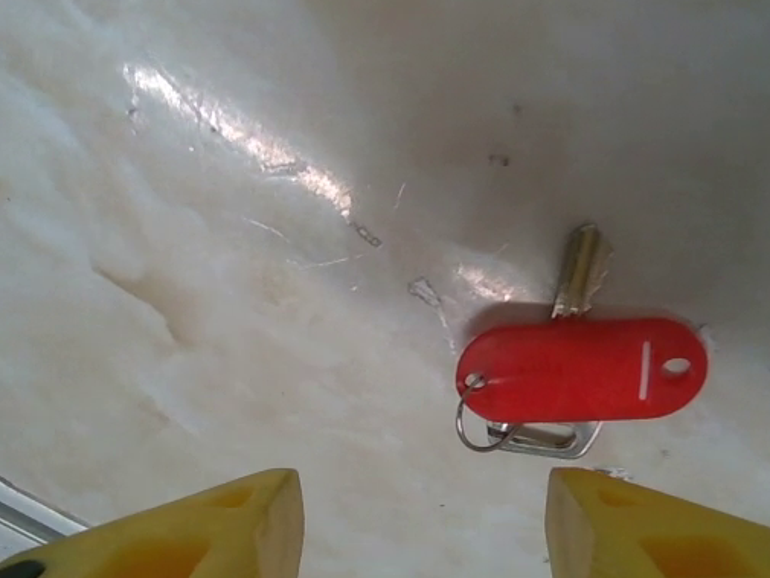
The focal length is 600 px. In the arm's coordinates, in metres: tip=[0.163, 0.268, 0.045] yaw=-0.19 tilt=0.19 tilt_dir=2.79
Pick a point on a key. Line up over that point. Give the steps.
Key: at (581, 371)
Where the gripper would land: (452, 383)
Offset right in the picture ≈ 0.025 m
Offset up in the picture ≈ 0.005 m
Picture right, in the arm's axes = (cos(yaw), sin(yaw)) = (cos(-0.19), sin(-0.19)) = (0.982, -0.189)
Picture up, in the arm's axes = (-sin(yaw), cos(yaw)) = (0.189, 0.982)
Move = offset right × picture right + offset up × picture up = 0.025 × (0.982, -0.189) + 0.005 × (0.189, 0.982) = (0.025, 0.000) m
Goal = tip + move = (0.163, 0.268) + (0.025, 0.000) = (0.188, 0.268) m
Length of the move = √(0.025² + 0.000²) = 0.025 m
Lined up to begin with (within 0.02 m)? 0.025 ≥ 0.02, so no
